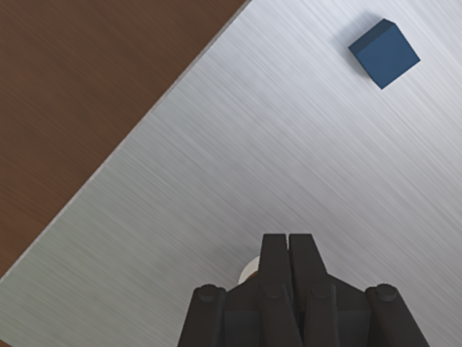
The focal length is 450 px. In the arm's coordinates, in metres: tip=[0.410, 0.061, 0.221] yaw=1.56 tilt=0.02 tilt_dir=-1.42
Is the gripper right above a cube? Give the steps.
Cube: pixel (384, 53)
Where the gripper would land: (274, 115)
Offset right in the picture: about 0.055 m
Offset up in the picture: about 0.040 m
Picture right, in the arm's axes = (cos(yaw), sin(yaw)) = (cos(1.56), sin(1.56)) = (0.011, 1.000)
Picture up, in the arm's axes = (-sin(yaw), cos(yaw)) = (-1.000, 0.011)
Move = offset right * picture right + offset up * picture up = 0.055 * (0.011, 1.000) + 0.040 * (-1.000, 0.011) = (-0.039, 0.055) m
Goal = tip + move = (0.410, 0.061) + (-0.039, 0.055) = (0.371, 0.116) m
Length of the move = sqrt((-0.039)^2 + 0.055^2) = 0.067 m
Lined up (within 0.02 m)? 0.067 >= 0.02, so no
